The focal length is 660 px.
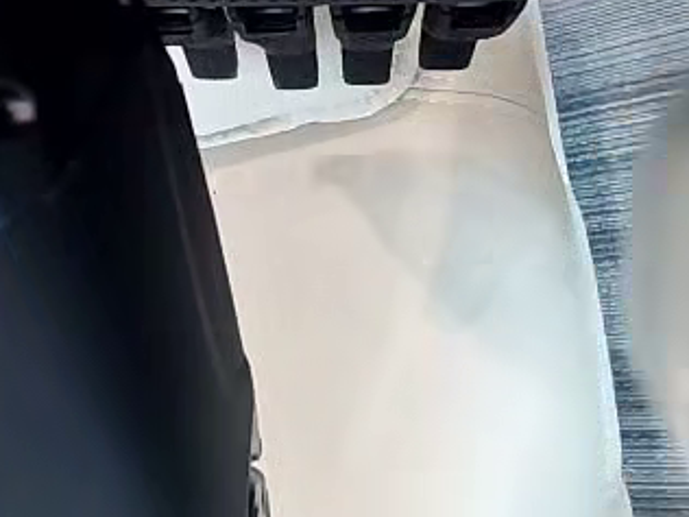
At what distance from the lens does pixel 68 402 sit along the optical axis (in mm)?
55

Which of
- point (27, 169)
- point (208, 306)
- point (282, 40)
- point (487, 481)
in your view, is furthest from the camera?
point (487, 481)

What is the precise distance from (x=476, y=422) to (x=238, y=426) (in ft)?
0.56

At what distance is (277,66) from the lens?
0.492ft

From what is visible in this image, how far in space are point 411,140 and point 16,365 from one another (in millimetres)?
207

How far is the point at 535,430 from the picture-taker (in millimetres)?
238

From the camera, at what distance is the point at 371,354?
0.805ft

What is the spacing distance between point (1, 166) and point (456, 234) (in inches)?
8.16

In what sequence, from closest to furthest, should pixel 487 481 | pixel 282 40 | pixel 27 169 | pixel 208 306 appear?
pixel 27 169, pixel 208 306, pixel 282 40, pixel 487 481

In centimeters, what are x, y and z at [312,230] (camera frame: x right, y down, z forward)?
(-1.2, -1.1, 25.3)

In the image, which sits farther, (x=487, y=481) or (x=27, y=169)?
(x=487, y=481)

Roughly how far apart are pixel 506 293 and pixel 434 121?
67 millimetres

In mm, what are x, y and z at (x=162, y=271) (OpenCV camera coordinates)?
(-17, 1, 61)

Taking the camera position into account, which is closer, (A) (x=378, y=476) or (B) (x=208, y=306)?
(B) (x=208, y=306)

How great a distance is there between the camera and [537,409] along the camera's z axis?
0.783 ft

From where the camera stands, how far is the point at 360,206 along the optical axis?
248mm

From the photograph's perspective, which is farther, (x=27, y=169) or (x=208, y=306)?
(x=208, y=306)

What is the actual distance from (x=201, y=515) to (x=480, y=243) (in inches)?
7.29

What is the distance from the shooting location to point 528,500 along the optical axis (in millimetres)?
238

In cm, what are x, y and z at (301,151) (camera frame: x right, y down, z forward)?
(-1.7, -4.2, 25.4)

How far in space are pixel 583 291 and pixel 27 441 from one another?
22.2 centimetres

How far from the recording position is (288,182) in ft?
0.84

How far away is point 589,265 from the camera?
252mm
